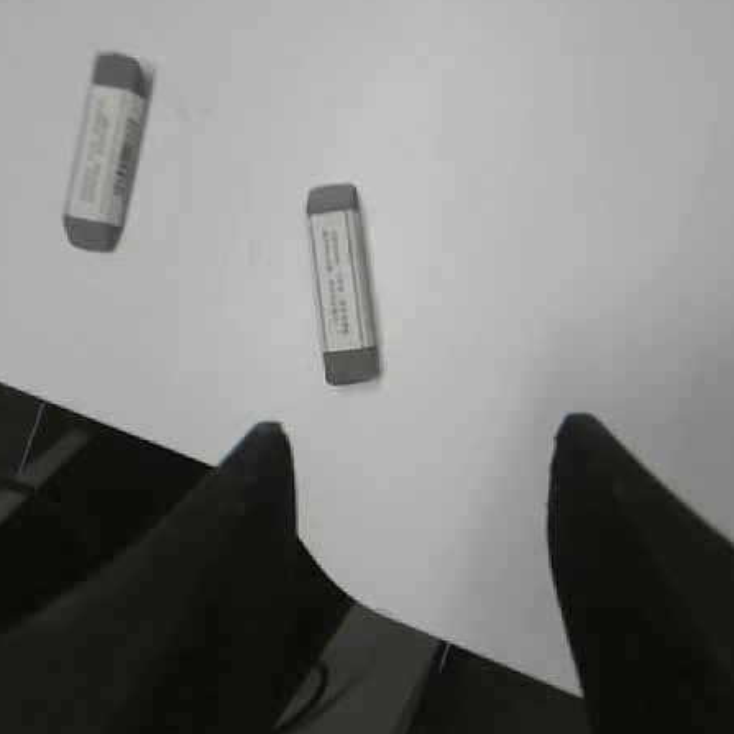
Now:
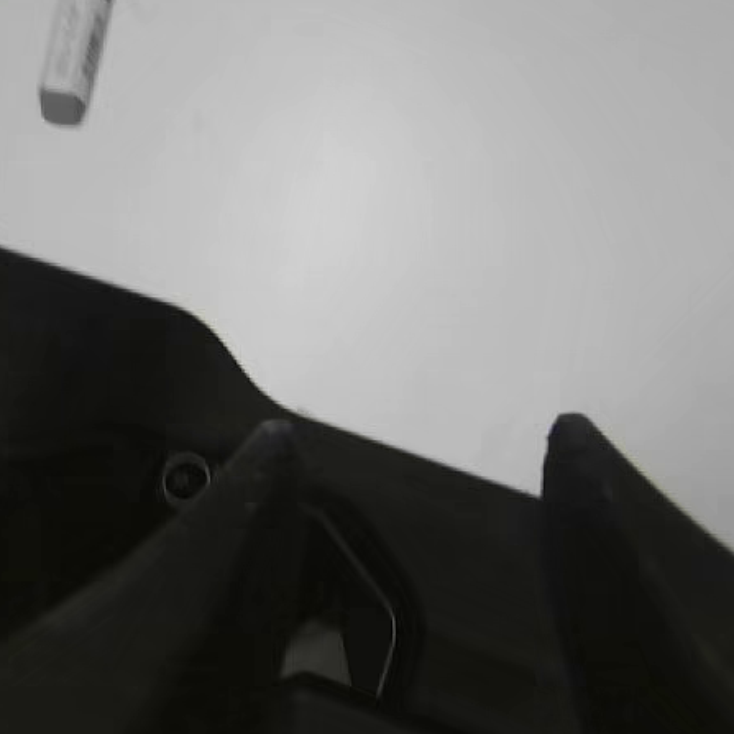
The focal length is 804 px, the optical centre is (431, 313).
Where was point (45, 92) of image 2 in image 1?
[70, 220]
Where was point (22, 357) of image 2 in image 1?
hidden
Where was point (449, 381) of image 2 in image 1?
hidden
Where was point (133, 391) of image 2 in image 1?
hidden
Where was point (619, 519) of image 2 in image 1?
on the gripper
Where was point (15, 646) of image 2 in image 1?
on the gripper
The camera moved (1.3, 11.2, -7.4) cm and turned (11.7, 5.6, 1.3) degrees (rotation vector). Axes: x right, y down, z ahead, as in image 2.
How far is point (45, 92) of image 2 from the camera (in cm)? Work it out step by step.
Match in image 1: (70, 220)
Lens distortion: small
With the camera's turn undone = (70, 220) rotated by (-11.7, -5.6, -1.3) degrees = (-29, 394)
Shift in y = 394 - 92 = 302 px
Pixels from centre = 394 - 313 = 81 px
Depth = (focal length × move down - pixels from centre × move ahead) / shift = (804 × 11.2 - 81 × (-7.4)) / 302 = (9004.8 - (-599.4)) / 302 = 9604.2 / 302 = 31.8 cm
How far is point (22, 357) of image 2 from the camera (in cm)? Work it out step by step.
Match in image 1: hidden, so can't triangulate
Depth ≈ 106.8 cm
